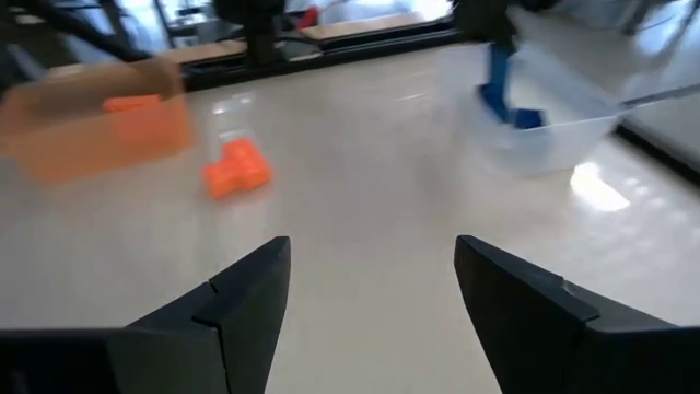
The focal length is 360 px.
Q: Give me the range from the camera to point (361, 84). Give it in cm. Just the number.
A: 52.5
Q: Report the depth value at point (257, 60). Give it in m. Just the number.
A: 0.547
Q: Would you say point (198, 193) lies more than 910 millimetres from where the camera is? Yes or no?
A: No.
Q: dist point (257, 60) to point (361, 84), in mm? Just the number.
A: 167
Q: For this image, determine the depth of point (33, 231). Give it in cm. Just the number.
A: 34.3
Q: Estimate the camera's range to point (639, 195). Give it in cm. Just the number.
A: 34.2
